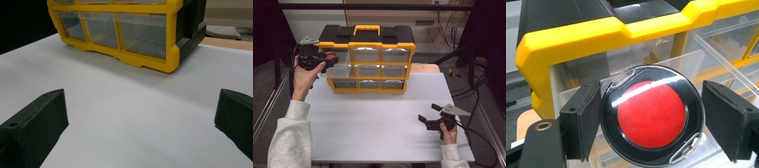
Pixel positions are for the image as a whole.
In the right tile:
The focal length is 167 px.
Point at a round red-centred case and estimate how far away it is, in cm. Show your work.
Position in the image: (651, 114)
Edge pixels: (601, 116), (704, 116)
Apparent span = 704 − 601 = 103 px
Actual span ≈ 5.1 cm
Distance = focal length × actual span ÷ apparent span = 167 × 5.1 ÷ 103 = 8.3 cm
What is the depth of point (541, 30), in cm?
10.8
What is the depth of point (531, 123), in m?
0.436
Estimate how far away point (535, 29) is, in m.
0.109
